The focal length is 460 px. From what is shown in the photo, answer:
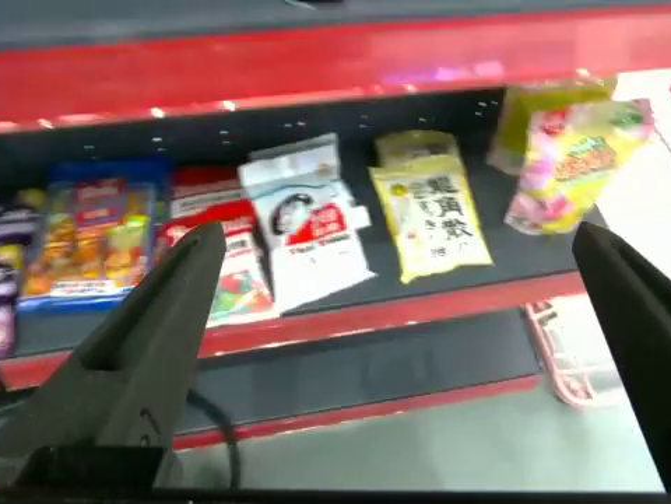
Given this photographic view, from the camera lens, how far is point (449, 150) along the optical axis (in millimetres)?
736

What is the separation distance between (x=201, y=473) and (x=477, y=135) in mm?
846

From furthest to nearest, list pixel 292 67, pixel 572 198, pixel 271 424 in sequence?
pixel 271 424, pixel 572 198, pixel 292 67

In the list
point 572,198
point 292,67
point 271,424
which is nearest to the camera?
point 292,67

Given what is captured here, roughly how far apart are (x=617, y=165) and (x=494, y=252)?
197 millimetres

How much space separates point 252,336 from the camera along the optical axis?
61.8 cm

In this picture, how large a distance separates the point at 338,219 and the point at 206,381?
530mm

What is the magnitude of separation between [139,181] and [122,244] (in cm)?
10.6

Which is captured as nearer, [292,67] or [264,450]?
[292,67]

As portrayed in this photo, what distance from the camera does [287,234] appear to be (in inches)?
24.89

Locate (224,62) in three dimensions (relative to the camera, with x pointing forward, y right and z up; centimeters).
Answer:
(26.1, -6.2, 10.6)

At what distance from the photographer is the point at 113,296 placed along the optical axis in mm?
604

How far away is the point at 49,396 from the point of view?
7.2 cm

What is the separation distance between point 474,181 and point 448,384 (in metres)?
0.458

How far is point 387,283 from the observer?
638mm

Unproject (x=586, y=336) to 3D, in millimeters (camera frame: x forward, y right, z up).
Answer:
(1078, 605, -204)

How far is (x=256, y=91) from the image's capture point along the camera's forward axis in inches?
10.68

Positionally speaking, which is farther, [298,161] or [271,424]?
[271,424]

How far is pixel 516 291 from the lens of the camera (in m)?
0.659

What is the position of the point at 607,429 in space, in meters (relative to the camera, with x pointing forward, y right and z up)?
(1.009, 0.616, -0.401)

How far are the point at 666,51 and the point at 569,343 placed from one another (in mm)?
910

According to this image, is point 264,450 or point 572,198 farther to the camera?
point 264,450

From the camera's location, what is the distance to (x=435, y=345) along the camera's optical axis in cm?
99.8
